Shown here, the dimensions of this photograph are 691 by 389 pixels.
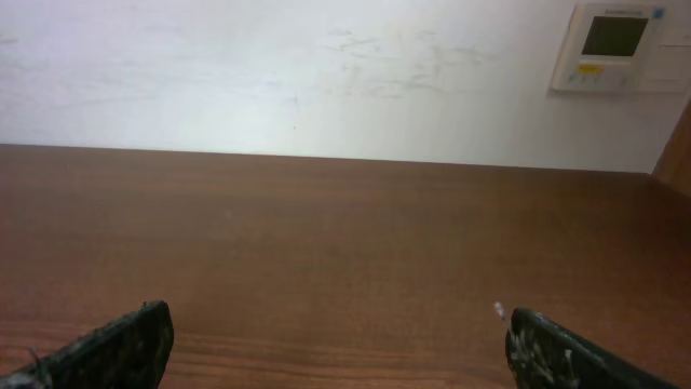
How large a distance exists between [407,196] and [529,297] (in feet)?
0.710

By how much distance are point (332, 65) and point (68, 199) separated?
42.1 cm

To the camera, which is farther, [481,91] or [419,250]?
[481,91]

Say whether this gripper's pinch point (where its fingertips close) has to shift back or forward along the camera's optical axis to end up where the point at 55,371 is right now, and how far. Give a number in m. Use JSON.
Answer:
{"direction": "back", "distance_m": 0.036}

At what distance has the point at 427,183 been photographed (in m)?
0.555

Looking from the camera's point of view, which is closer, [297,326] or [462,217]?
[297,326]

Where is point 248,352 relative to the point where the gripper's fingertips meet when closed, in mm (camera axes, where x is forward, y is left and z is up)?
(182, 74, -92)

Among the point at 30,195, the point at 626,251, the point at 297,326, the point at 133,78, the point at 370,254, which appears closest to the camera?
the point at 297,326

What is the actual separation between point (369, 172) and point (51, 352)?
1.453 ft

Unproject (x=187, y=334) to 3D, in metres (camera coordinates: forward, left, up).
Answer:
(0.289, 0.129, -0.117)

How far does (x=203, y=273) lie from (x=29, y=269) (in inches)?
6.77

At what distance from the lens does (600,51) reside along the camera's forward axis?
55.4 centimetres

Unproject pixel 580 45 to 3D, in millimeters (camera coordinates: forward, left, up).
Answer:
(550, -377, 233)

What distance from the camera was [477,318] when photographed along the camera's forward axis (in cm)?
31.8

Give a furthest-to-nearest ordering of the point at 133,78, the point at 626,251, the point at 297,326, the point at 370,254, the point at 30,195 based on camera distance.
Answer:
the point at 133,78 > the point at 30,195 > the point at 626,251 > the point at 370,254 > the point at 297,326

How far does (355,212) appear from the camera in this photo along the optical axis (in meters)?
0.468

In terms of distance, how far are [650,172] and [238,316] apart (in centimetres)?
76.5

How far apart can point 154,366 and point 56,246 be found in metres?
0.394

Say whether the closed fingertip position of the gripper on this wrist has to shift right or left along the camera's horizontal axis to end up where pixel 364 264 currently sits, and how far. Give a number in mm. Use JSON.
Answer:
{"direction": "right", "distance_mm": 24}

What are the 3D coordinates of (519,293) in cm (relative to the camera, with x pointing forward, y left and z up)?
(34.9, -17.8, -10.0)

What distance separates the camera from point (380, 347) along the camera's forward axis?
0.286 meters

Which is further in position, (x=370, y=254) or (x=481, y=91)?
(x=481, y=91)

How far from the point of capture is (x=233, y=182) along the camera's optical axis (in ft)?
1.732

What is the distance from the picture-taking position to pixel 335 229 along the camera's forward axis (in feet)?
1.419

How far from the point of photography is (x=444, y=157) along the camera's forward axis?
0.636 m

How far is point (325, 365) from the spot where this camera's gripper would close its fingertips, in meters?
0.201

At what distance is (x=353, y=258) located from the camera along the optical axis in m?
0.383
